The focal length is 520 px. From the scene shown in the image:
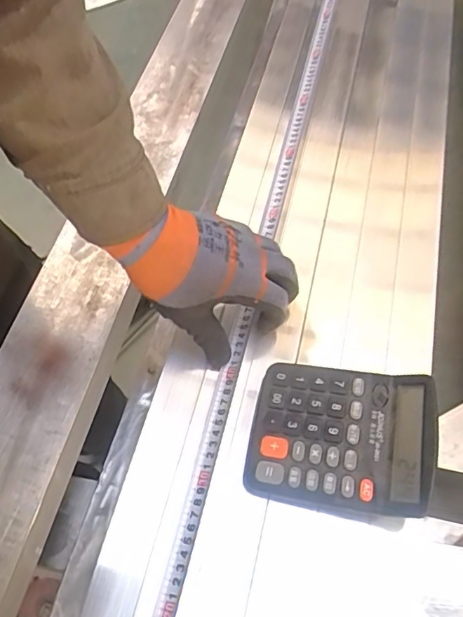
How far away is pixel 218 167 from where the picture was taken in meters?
0.819

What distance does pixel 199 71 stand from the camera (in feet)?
2.319

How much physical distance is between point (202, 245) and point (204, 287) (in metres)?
0.034

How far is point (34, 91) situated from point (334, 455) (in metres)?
0.344

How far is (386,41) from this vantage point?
2.288 feet

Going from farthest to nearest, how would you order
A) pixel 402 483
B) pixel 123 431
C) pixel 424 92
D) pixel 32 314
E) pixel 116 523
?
pixel 116 523, pixel 424 92, pixel 123 431, pixel 32 314, pixel 402 483

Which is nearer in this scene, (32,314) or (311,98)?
(32,314)

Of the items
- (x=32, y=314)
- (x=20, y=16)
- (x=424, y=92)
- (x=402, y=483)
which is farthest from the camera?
(x=424, y=92)

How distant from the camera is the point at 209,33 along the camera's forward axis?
0.764 m

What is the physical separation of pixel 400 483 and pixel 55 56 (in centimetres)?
38.9

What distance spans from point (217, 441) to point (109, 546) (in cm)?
47.3

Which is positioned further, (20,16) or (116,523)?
(116,523)

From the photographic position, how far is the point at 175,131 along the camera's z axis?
65.1 centimetres

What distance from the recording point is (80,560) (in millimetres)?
526

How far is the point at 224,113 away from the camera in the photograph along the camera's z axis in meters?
1.406

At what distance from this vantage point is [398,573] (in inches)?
21.28

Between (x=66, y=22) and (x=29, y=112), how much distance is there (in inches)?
2.42

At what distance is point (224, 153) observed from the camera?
0.829m

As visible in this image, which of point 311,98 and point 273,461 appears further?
point 311,98

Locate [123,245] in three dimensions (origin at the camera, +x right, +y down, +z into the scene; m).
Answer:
(-0.085, -0.050, 0.412)

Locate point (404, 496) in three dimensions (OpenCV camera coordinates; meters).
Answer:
(0.130, 0.141, 0.393)

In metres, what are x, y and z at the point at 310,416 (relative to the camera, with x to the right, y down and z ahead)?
(0.067, 0.092, 0.442)

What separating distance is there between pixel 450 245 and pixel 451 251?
0.017m
